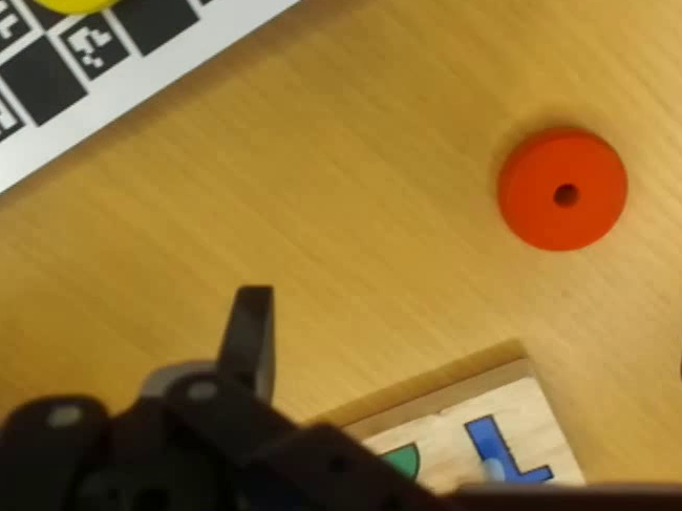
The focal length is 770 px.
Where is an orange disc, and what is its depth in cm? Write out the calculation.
Location: (566, 178)
Opposite edges: (498, 189), (626, 189)
Span in the image = 626 - 498 = 128 px
Real span ≈ 3.6 cm
Depth = focal length × real span / span in the image = 770 × 3.6 / 128 = 21.7 cm
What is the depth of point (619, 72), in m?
0.221
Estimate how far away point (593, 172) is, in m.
0.222
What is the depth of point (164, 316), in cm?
25.8
